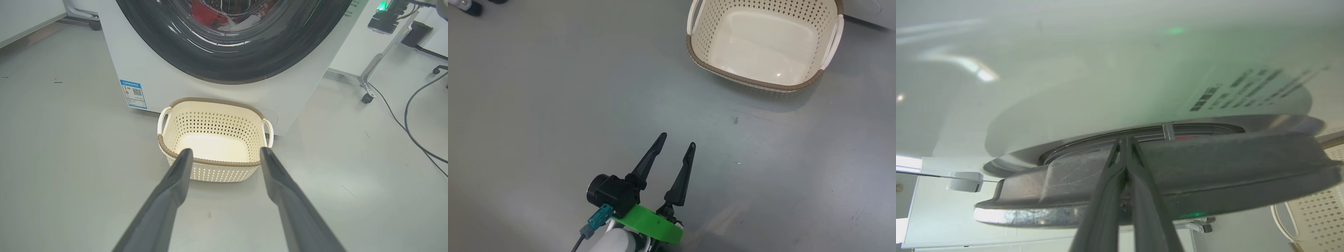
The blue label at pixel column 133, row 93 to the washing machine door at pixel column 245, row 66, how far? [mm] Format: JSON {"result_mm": 390}
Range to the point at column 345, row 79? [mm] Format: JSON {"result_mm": 1139}
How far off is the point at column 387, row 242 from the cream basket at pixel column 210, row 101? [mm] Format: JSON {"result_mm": 655}
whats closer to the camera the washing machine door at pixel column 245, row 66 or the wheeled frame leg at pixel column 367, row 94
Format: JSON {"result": "washing machine door"}
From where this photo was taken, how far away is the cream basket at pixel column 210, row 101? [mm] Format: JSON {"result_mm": 526}
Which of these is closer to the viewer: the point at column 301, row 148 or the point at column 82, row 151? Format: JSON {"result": "point at column 82, row 151"}
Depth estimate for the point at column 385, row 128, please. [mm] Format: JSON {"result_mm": 846}
